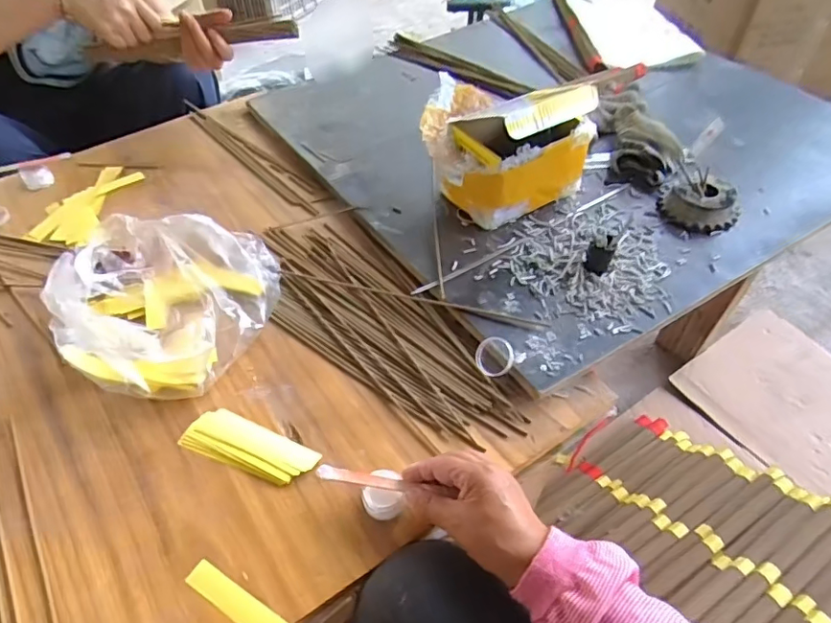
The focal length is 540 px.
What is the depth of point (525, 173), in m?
0.594
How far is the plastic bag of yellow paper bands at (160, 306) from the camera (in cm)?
56.2
